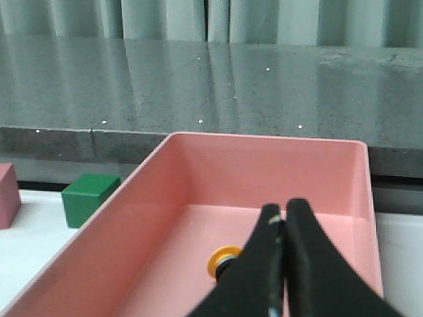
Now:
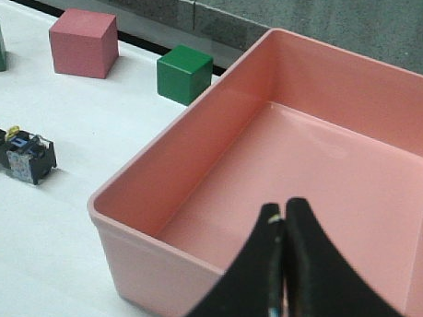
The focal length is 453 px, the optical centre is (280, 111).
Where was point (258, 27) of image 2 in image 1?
[158, 136]
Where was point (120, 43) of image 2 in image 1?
[22, 192]
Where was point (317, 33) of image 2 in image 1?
[216, 128]
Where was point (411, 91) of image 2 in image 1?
[311, 155]
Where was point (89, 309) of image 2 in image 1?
out of view
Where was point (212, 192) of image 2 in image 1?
[138, 303]
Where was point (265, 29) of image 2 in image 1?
[165, 135]
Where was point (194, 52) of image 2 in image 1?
[99, 176]
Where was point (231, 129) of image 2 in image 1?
[149, 236]
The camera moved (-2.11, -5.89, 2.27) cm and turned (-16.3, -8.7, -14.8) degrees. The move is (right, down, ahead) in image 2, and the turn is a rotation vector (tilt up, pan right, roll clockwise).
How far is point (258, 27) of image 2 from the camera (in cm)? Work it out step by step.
In image 1: (158, 136)
Lens distortion: small
Without the rotation = (158, 136) rotated by (16.3, 8.7, 14.8) degrees = (241, -16)
Shift in y = -16 - 27 = -43 px
Pixels from centre = -16 - 111 = -127 px
Depth = (focal length · move down - pixels from centre · move ahead) / shift = (453 · (-5.89) - (-127) · 2.27) / (-43) = (-2668.17 - (-288.29)) / (-43) = -2379.88 / (-43) = 55.3 cm
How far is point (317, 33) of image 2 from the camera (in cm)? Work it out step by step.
In image 1: (216, 128)
Lens distortion: small
Without the rotation = (216, 128) rotated by (16.3, 8.7, 14.8) degrees = (299, -10)
Shift in y = -10 - 33 = -43 px
Pixels from centre = -10 - 111 = -121 px
Depth = (focal length · move down - pixels from centre · move ahead) / shift = (453 · (-5.89) - (-121) · 2.27) / (-43) = (-2668.17 - (-274.67)) / (-43) = -2393.5 / (-43) = 55.7 cm
